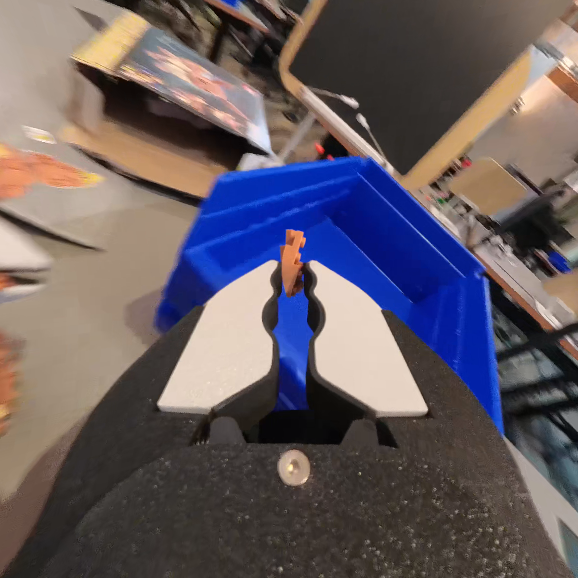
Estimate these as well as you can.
Q: Of the point at column 505, row 359 and the point at column 535, row 437, is the latter farther from the camera?
A: yes
Q: quick q: the point at column 422, row 366 under 10 cm from the cam?
A: yes
Q: Could you estimate how far the point at column 534, row 294 is from the camera? Report lengths in cm. Round it.
A: Roughly 150 cm from the viewpoint.
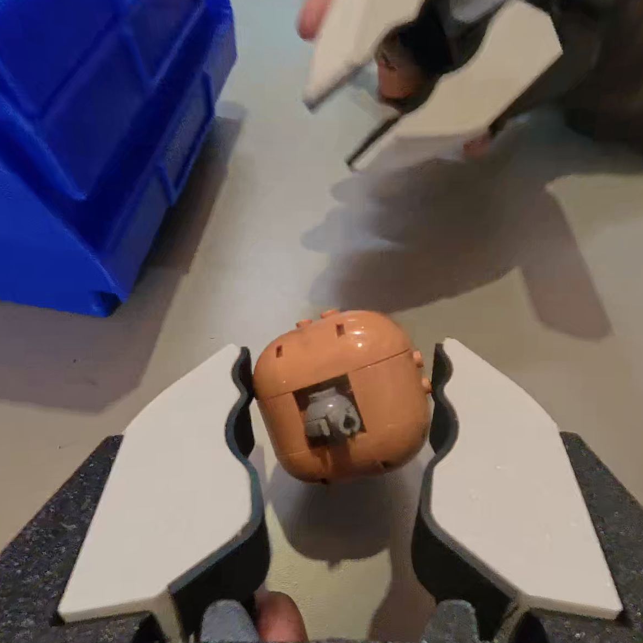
Q: Of the point at column 151, row 168 and the point at column 307, row 397, is the latter farther from the camera?
A: no
Q: quick q: the point at column 528, row 376 under 12 cm from the cam?
A: no
Q: Could you estimate how far the point at column 42, row 279 is from the camera? Report lengths in cm. Round it.
A: Roughly 19 cm from the viewpoint.
